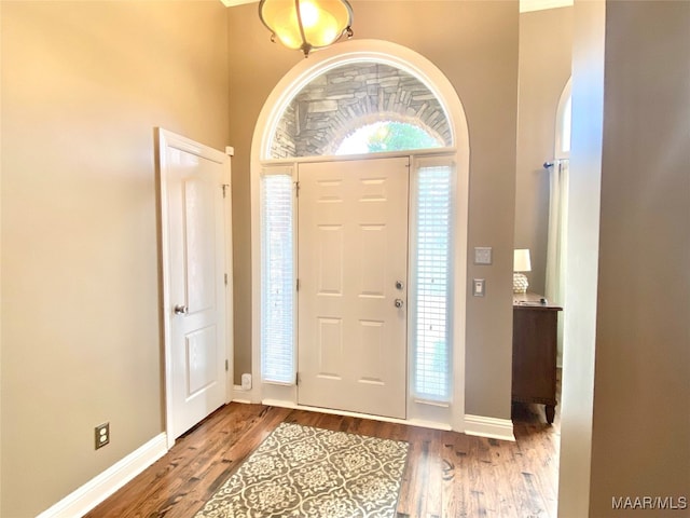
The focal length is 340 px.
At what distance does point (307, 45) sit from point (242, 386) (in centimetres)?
270

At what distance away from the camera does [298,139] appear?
117 inches

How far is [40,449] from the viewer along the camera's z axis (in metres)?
1.59

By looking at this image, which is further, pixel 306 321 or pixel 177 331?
pixel 306 321

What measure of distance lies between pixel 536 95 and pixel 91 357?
4.53m

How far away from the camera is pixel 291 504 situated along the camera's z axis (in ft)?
5.96

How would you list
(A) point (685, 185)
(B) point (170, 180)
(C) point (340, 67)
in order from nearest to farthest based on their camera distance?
(A) point (685, 185)
(B) point (170, 180)
(C) point (340, 67)

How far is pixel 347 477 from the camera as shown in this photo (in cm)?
203

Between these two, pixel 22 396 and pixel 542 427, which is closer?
pixel 22 396

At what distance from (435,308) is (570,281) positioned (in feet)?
5.61

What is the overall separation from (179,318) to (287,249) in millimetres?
994

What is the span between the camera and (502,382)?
2.49 m

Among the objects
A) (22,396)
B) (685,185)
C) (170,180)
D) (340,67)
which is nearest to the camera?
(685,185)

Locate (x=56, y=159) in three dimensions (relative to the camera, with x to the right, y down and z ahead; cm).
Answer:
(-140, -48, 164)

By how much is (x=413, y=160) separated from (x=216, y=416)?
2.60 meters

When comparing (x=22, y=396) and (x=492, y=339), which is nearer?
(x=22, y=396)

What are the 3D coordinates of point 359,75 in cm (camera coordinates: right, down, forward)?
(12, -154, 282)

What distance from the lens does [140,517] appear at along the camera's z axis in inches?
68.7

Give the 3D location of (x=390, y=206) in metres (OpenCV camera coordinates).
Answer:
(0.36, -0.41, 2.63)

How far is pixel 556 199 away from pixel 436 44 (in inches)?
82.3

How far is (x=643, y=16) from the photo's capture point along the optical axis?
75 centimetres

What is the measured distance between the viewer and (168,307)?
7.57ft

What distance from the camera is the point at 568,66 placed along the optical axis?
3.53 meters
